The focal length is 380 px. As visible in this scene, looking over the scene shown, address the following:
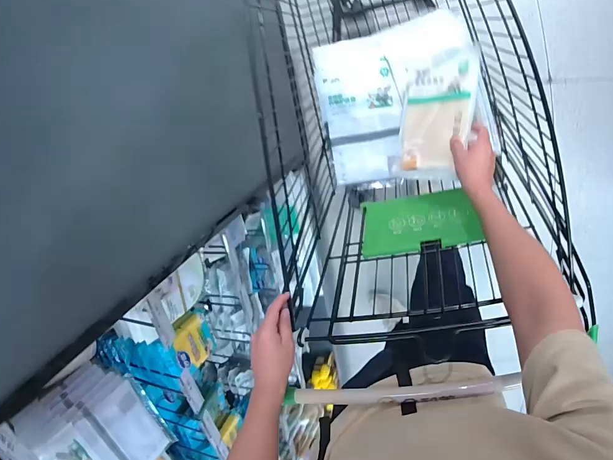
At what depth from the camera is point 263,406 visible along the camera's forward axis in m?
0.538

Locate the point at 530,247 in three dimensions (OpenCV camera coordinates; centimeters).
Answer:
(27.2, 2.7, 40.7)

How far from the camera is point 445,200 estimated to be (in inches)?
29.18

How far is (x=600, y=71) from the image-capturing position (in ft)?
3.259

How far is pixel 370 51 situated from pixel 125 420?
913 millimetres

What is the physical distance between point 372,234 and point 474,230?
7.91 inches

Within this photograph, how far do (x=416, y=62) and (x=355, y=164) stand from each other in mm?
272

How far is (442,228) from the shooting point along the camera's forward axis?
68.5 cm

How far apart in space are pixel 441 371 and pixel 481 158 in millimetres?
351

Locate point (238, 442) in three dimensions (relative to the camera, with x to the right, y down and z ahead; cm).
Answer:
(-9.5, 31.5, 49.4)

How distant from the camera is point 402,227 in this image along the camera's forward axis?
2.356 ft

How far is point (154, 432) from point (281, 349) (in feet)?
1.128

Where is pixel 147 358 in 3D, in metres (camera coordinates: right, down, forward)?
(-0.353, 0.298, 0.775)

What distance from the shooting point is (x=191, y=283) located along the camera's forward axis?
2.671 ft

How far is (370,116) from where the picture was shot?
81.7 cm

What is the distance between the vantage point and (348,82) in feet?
2.650

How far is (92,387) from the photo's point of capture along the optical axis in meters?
0.593

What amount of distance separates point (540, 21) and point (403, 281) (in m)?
1.034
